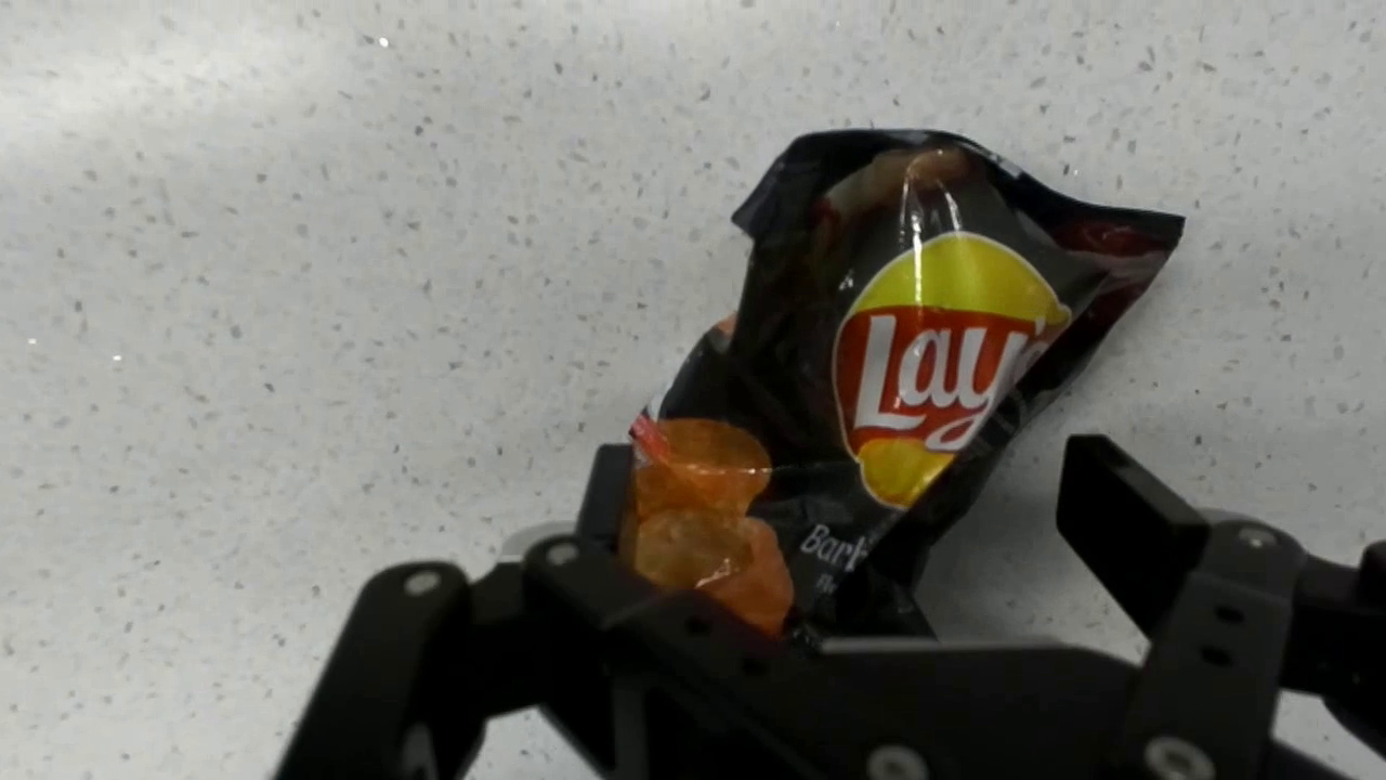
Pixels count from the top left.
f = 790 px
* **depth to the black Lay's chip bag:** 174 millimeters.
